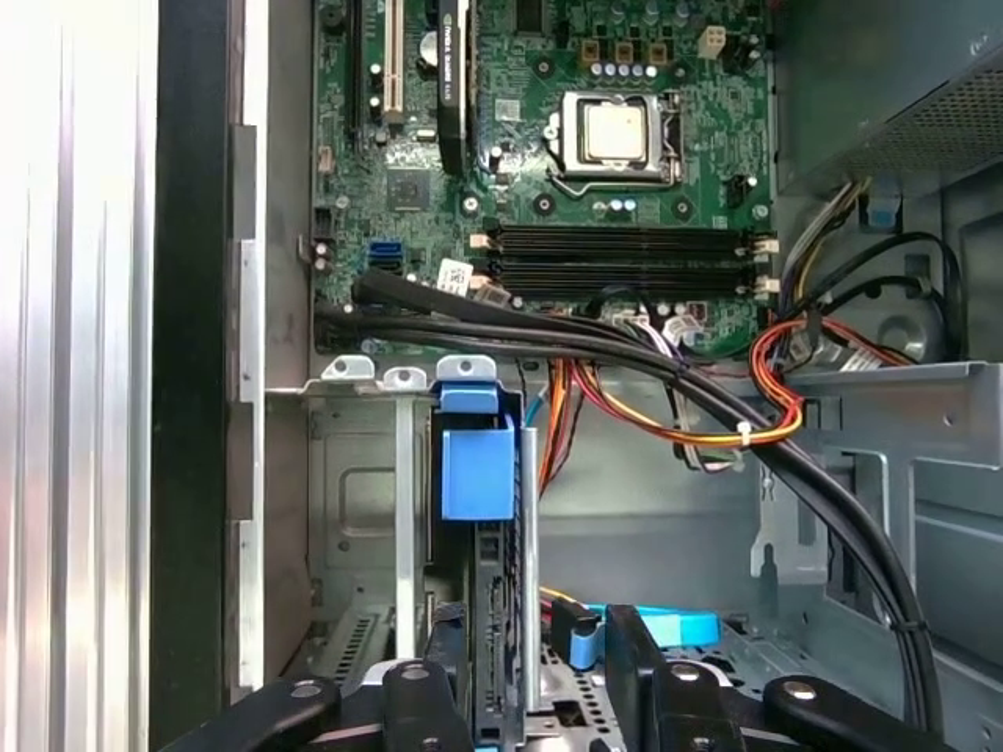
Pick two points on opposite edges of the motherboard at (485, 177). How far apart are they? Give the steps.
Actual span ≈ 24.5 cm
Opposite edges: (315, 177), (770, 177)
Span in the image = 770 − 315 = 455 px
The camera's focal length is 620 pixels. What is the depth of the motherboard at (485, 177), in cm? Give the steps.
Distance from the camera = focal length × actual span ÷ span in the image = 620 × 24.5 ÷ 455 = 33.4 cm
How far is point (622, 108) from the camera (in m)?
0.328
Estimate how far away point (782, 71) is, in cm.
33.9
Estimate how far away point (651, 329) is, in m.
0.292
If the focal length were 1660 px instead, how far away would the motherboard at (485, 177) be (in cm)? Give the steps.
Distance from the camera = focal length × actual span ÷ span in the image = 1660 × 24.5 ÷ 455 = 89.4 cm
